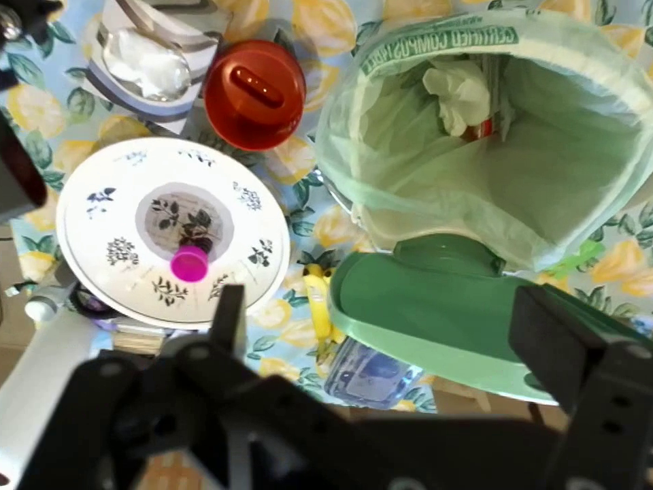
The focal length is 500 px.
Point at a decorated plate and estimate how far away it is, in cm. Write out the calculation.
Location: (115, 225)
Edges: (66, 190), (283, 277)
Size in the image = √((283 - 66)² + (277 - 190)²) = 234 px
Real size ≈ 33.7 cm
Depth = focal length × real size / size in the image = 500 × 33.7 / 234 = 72.0 cm
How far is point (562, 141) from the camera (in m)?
0.529
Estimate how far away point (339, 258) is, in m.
0.797
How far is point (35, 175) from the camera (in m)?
0.278
